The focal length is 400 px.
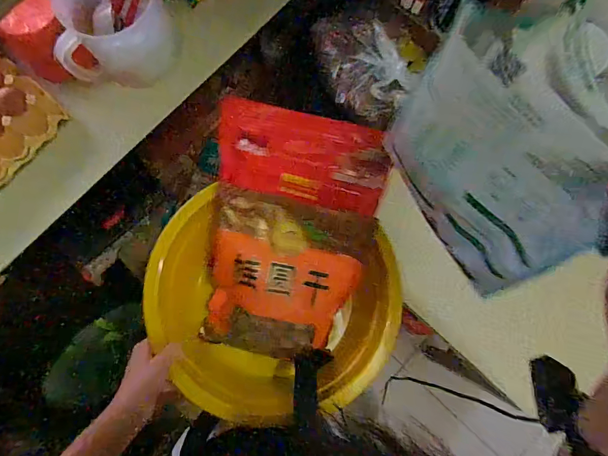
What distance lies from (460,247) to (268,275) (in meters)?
0.279

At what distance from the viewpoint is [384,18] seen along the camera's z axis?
0.693 metres

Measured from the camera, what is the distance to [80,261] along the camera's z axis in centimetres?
71.4

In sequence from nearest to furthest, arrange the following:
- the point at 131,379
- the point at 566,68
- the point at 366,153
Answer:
the point at 566,68 → the point at 131,379 → the point at 366,153

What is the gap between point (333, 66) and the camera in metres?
0.716

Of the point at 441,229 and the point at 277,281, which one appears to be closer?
the point at 441,229

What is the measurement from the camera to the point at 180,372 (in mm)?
520

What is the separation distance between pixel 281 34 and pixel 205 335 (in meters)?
0.548

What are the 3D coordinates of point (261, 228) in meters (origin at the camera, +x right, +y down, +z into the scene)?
(-0.061, 0.001, 0.573)

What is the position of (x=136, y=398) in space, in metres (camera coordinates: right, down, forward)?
(-0.205, 0.209, 0.488)

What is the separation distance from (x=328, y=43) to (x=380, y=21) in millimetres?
95

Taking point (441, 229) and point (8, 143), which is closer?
point (441, 229)

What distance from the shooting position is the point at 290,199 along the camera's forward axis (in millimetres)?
564

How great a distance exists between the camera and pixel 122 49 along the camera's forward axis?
1.979ft

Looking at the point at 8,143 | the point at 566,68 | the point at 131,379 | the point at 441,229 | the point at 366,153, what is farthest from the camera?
the point at 8,143

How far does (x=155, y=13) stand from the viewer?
597 mm

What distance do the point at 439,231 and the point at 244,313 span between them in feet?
1.055

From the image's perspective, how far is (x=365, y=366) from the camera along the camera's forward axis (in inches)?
22.03

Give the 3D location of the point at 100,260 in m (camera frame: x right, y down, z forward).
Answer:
(-0.377, 0.060, 0.735)

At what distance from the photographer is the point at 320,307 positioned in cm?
58.5

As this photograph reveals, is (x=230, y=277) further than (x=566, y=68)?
Yes

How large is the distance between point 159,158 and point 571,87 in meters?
0.660

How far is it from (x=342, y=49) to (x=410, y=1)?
0.419 feet
